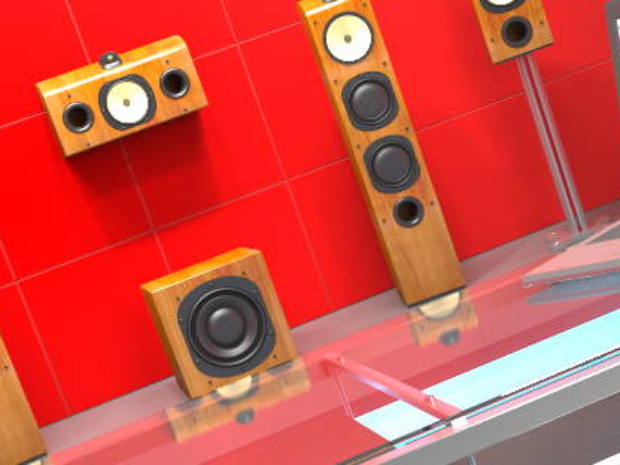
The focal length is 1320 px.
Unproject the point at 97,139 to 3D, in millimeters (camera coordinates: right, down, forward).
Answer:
(-687, -298, 4327)

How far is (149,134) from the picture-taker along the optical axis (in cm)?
459

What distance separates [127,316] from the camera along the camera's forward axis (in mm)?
4584

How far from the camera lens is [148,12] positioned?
4.58 meters

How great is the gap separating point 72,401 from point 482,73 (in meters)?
1.88

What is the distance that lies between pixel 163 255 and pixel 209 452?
3301 mm

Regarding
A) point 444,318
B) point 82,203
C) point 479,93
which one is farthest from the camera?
point 479,93

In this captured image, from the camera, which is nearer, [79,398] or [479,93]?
[79,398]

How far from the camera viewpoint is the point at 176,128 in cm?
461

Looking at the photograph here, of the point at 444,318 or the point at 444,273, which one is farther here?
the point at 444,273

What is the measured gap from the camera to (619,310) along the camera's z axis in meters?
1.31

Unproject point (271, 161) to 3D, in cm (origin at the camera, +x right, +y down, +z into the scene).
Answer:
(-13, -25, 469)

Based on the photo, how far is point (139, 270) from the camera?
459 cm

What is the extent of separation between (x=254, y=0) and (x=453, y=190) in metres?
0.98

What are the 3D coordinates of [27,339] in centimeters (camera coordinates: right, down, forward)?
(-96, 36, 451)

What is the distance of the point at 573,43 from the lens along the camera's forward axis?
16.2 ft

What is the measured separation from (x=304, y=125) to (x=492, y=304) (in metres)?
3.19

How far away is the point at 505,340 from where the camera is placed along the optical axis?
1358 mm

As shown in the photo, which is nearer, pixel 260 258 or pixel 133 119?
pixel 260 258

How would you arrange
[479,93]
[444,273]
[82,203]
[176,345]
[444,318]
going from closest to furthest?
[444,318], [176,345], [444,273], [82,203], [479,93]

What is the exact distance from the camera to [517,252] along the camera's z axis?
15.1ft

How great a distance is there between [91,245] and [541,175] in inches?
65.5

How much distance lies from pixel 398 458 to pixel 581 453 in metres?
0.25
